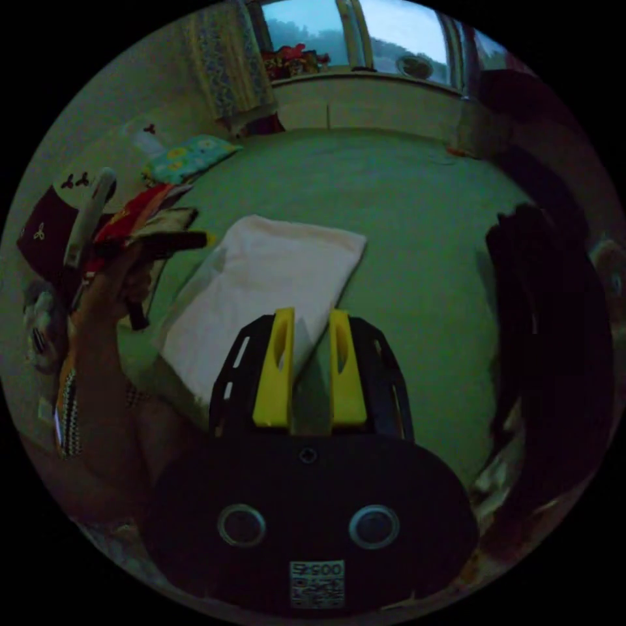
Given the point at (374, 252) and the point at (249, 169), return the one closer to the camera. -> the point at (374, 252)
Give me the range from the camera to the point at (157, 347). (Unit: cm) -> roughly 34 cm
Please compare the point at (361, 276) and the point at (318, 428) and say which is nearer to the camera. -> the point at (318, 428)
